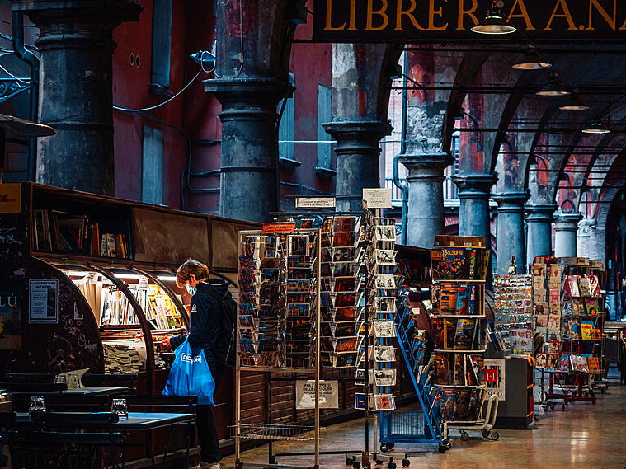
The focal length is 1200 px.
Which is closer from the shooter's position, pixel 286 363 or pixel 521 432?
pixel 286 363

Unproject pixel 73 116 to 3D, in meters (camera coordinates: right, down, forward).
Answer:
(-1.93, -0.95, 9.72)

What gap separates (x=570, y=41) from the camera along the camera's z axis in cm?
2294

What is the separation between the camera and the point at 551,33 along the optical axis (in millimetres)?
11608

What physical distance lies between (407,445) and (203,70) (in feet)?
35.0

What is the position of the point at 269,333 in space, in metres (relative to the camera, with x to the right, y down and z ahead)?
(-0.32, 0.71, 8.66)

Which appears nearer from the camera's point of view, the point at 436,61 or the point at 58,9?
the point at 58,9

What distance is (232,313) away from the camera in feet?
29.3

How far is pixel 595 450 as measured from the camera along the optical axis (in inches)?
409

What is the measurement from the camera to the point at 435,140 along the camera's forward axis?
2000 centimetres

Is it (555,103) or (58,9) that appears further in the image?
(555,103)

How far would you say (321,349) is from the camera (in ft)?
28.4

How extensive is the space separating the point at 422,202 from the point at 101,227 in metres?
11.0

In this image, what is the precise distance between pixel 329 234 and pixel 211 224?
8.27ft

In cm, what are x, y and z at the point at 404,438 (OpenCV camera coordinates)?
(78, 174, 1022)

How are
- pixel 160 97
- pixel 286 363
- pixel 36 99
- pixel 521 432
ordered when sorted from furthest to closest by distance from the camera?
pixel 160 97 > pixel 36 99 > pixel 521 432 > pixel 286 363

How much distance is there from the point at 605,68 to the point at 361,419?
18.0 metres

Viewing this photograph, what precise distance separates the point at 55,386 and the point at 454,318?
14.8 ft

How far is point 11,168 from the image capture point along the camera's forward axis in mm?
16054

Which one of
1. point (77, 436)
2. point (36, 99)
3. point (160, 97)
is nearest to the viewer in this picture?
point (77, 436)

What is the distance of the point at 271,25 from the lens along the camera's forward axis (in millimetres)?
13299

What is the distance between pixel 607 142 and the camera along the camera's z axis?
35.7 meters

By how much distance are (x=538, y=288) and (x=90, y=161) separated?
290 inches
